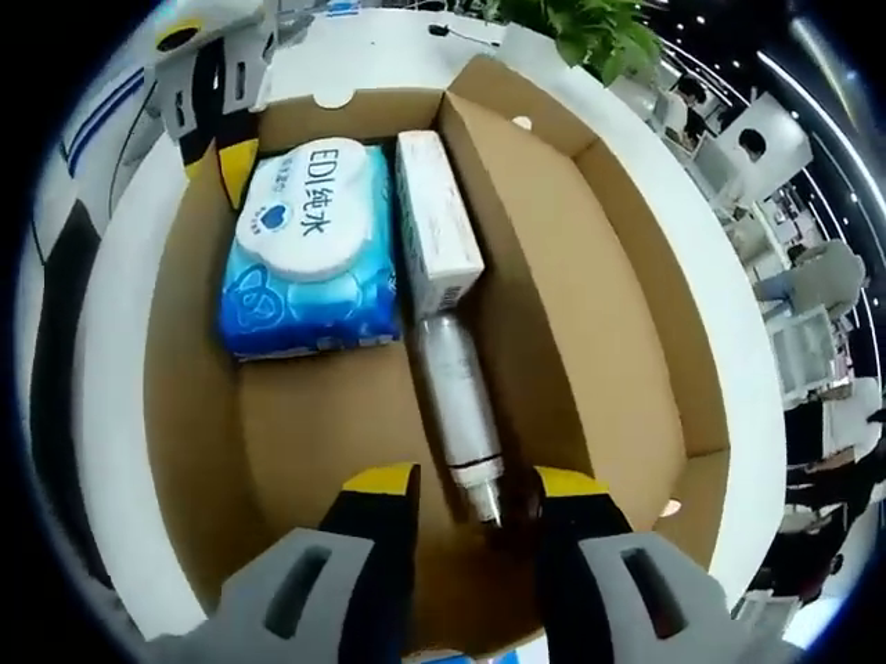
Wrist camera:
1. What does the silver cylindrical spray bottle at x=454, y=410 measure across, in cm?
Around 2.8 centimeters, I'd say.
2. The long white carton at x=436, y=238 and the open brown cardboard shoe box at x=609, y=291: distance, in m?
Around 0.101 meters.
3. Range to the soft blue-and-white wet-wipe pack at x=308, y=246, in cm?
It's roughly 11.3 centimeters from the lens.
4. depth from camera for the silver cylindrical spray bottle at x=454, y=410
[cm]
14.0 centimeters.
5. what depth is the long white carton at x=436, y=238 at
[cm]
12.9 centimeters or so.
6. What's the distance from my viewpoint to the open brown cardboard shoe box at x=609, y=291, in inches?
Depth: 6.0 inches.
